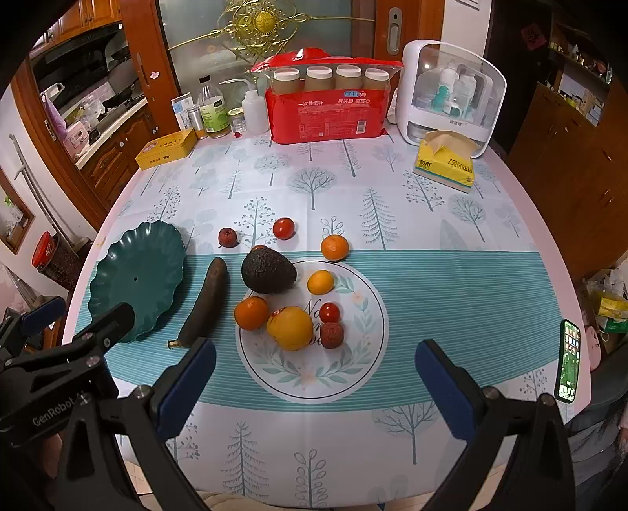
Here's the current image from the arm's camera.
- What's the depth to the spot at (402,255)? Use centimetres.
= 35.1
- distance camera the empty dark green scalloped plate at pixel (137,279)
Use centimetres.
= 33.6
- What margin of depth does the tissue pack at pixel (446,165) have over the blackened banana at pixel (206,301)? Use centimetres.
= 10.9
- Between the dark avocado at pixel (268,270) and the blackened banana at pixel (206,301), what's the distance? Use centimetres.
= 9.4
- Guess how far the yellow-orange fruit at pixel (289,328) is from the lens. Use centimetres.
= 25.7
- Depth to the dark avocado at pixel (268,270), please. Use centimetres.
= 29.0
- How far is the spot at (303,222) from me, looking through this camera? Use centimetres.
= 38.8
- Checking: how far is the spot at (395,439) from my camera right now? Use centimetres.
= 22.3
